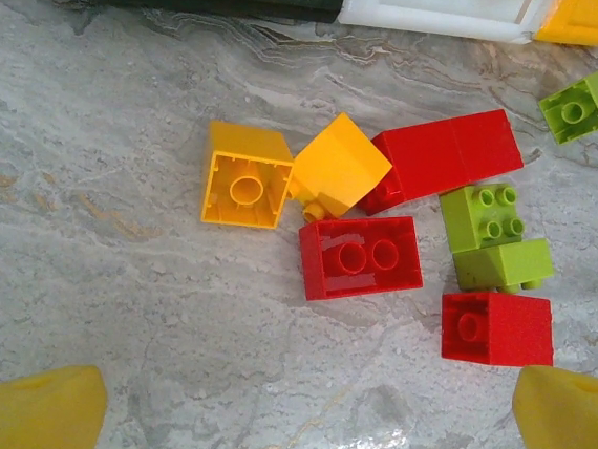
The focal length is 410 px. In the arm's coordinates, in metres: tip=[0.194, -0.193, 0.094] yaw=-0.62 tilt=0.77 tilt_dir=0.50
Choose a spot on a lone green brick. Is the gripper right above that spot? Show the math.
Lone green brick: at (581, 106)
Going straight down, the gripper lands at: (231, 363)
Error right in the picture ≈ 0.199 m
Error up in the picture ≈ 0.143 m
Picture right, in the arm's axes = (cos(yaw), sin(yaw)) = (cos(-0.62), sin(-0.62)) = (0.814, -0.581)
Picture up, in the arm's axes = (-sin(yaw), cos(yaw)) = (0.581, 0.814)
Move = error right · picture right + error up · picture up = 0.199 · (0.814, -0.581) + 0.143 · (0.581, 0.814) = (0.245, 0.001) m
Target = tip + move = (0.194, -0.193) + (0.245, 0.001) = (0.439, -0.192) m
Distance to move = √(0.245² + 0.001²) = 0.245 m
Lined up (within 0.02 m)? 0.245 ≥ 0.02, so no
